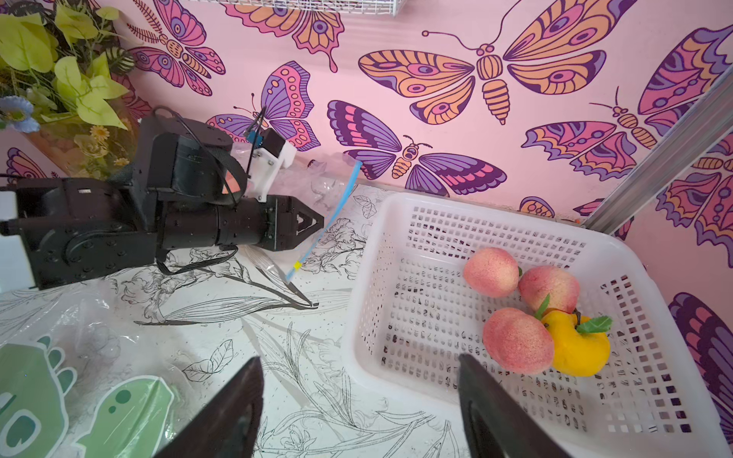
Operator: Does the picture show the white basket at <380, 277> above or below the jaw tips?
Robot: above
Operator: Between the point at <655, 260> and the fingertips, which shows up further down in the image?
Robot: the fingertips
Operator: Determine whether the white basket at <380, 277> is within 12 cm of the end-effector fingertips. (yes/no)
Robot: no
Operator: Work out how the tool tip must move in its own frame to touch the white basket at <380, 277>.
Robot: right by 2.7 cm, then down by 14.0 cm, then forward by 23.7 cm
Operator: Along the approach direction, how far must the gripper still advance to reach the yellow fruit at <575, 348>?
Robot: 15.1 cm
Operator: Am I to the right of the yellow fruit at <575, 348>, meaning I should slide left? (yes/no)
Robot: no
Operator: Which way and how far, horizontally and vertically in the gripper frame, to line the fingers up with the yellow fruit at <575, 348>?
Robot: right by 25.3 cm, then down by 17.0 cm
